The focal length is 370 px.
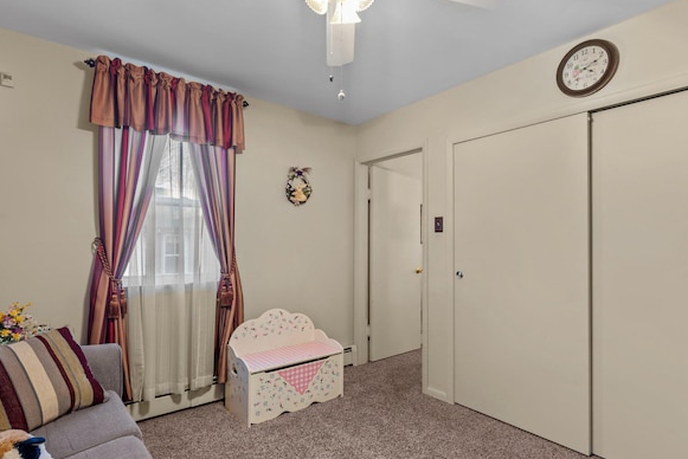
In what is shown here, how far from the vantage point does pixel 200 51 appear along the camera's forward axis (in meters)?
2.39

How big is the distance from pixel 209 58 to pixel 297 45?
0.62 metres

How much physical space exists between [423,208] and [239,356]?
5.91 ft

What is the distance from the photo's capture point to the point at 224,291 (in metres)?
2.81

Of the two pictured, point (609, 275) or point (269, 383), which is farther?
point (269, 383)

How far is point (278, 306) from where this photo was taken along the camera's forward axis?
3206mm

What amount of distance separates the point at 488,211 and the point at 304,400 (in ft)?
6.19

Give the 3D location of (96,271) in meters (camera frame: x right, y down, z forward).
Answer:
(-1.54, 0.26, 2.36)

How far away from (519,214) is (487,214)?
228mm

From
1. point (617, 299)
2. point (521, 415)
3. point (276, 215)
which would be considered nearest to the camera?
point (617, 299)

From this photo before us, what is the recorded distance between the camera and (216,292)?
9.36ft

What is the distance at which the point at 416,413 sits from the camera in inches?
102

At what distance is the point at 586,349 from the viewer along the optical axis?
2.09m

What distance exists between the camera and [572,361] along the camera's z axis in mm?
2149

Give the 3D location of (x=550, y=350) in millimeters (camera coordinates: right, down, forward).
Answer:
(1274, 751, 2255)

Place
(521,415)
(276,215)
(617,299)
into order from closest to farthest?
(617,299) < (521,415) < (276,215)

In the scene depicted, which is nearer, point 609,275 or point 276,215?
point 609,275

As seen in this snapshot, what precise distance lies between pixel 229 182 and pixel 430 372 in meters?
2.17

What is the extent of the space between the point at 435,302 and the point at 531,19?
196 centimetres

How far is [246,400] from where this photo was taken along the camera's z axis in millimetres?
2452

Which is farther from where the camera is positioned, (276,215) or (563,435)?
(276,215)

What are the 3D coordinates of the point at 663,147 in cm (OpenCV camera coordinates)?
(164, -42, 188)

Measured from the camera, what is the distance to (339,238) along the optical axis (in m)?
3.64
